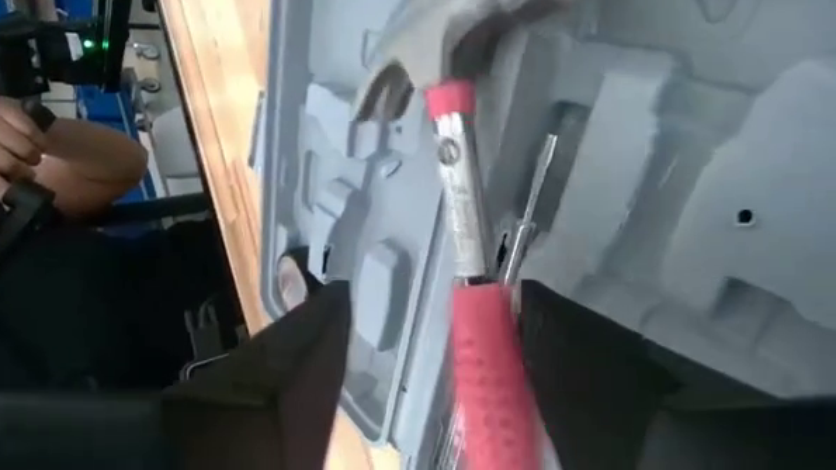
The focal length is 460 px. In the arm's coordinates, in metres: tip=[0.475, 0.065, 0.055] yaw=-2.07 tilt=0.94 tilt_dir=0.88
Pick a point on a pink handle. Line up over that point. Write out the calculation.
Pink handle: at (478, 358)
Spot straight below the gripper: (446, 292)
Error right in the picture ≈ 0.013 m
Error up in the picture ≈ -0.011 m
Picture right, in the arm's axes = (cos(yaw), sin(yaw)) = (cos(-2.07), sin(-2.07)) = (-0.479, -0.878)
Picture up, in the arm's axes = (-sin(yaw), cos(yaw)) = (0.878, -0.479)
Move = error right * picture right + error up * picture up = 0.013 * (-0.479, -0.878) + (-0.011) * (0.878, -0.479) = (-0.016, -0.006) m
Goal = tip + move = (0.475, 0.065) + (-0.016, -0.006) = (0.459, 0.059) m
Distance to move = sqrt((-0.016)^2 + (-0.006)^2) = 0.017 m
Lined up before moving (within 0.02 m)? 0.017 < 0.02, so yes
